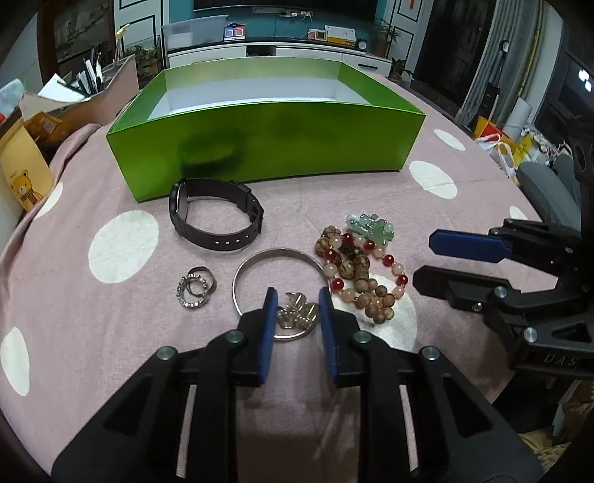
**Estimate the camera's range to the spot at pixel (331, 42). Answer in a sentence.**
Seen from the camera, the spot at pixel (331, 42) lies at a depth of 153.2cm.

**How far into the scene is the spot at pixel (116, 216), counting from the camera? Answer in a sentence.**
In camera coordinates, the spot at pixel (116, 216) has a depth of 15.6cm.

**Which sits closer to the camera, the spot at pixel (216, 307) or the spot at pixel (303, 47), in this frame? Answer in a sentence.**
Between the spot at pixel (216, 307) and the spot at pixel (303, 47), the one closer to the camera is the spot at pixel (216, 307).

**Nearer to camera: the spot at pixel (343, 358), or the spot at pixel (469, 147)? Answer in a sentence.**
Of the two, the spot at pixel (343, 358) and the spot at pixel (469, 147), the one nearest the camera is the spot at pixel (343, 358).

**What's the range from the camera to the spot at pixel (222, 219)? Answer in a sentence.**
From where the picture was taken, the spot at pixel (222, 219) is about 16.7cm away.

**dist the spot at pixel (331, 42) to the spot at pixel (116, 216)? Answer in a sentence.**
A straight line from the spot at pixel (331, 42) to the spot at pixel (116, 216) would be 229.4cm long.

